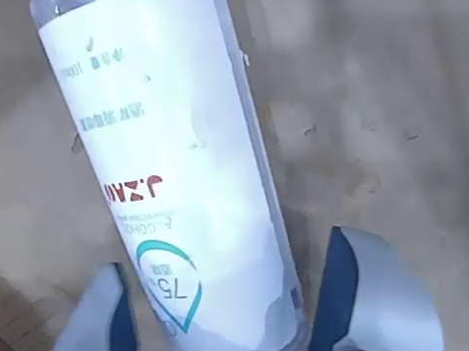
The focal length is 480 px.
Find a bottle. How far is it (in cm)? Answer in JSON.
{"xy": [141, 44], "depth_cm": 8.7}
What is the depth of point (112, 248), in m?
0.148
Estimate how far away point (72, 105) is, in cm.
9.7
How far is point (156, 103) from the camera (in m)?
0.092
